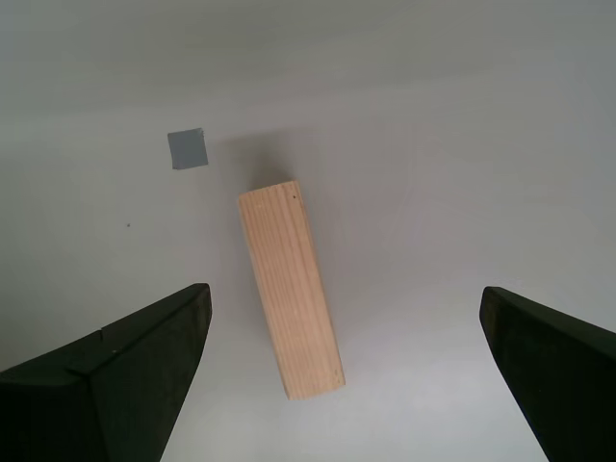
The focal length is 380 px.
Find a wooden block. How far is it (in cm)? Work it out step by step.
Pixel: (272, 212)
Opposite edges: (266, 188), (316, 394)
Size in pixels = √((316 − 266)² + (394 − 188)²) = 212 px
Actual size ≈ 11.8 cm
Depth = focal length × actual size / size in pixels = 380 × 11.8 / 212 = 21.2 cm
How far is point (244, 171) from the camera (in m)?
0.259
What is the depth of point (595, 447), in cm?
6.9
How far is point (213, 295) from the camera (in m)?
0.264
